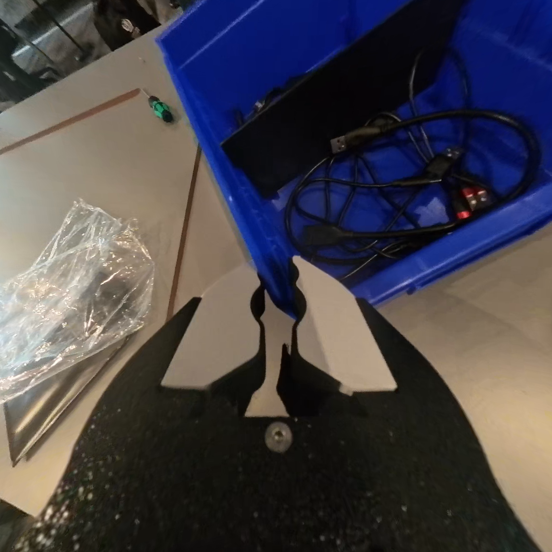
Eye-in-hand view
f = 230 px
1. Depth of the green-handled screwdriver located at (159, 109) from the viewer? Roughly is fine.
Approximately 0.33 meters
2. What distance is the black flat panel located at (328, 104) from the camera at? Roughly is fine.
Approximately 0.18 meters
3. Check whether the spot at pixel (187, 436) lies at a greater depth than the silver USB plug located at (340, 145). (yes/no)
No
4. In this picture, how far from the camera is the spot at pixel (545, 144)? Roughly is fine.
Approximately 0.16 meters
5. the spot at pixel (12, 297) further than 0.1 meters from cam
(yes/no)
Yes
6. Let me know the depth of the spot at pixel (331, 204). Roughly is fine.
Approximately 0.22 meters
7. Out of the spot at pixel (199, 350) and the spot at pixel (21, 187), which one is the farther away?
The spot at pixel (21, 187)
